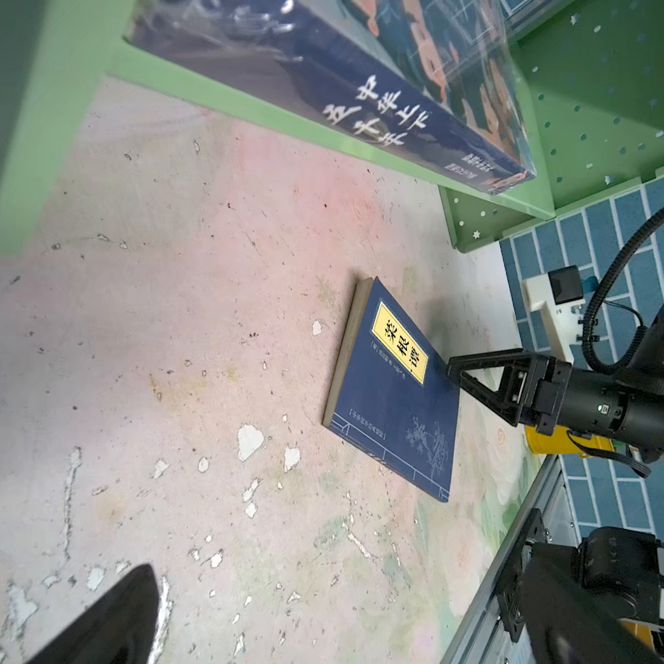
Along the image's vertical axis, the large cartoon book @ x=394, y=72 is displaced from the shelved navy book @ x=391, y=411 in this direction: up.
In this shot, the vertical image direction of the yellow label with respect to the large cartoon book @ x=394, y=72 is down.
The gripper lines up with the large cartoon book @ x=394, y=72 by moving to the right.
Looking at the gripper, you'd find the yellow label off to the right in this shot.
